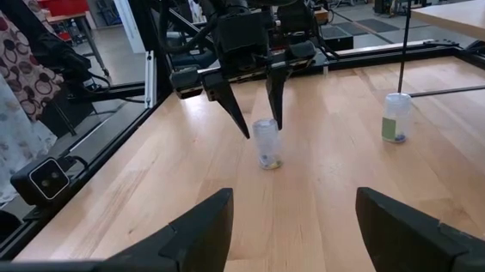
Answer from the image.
width of the white bottle at pixel 398,100 in scene (meters): 0.032
the white bottle at pixel 398,100 estimated length (meters): 0.065
the white bottle at pixel 398,100 depth estimate (meters): 0.362
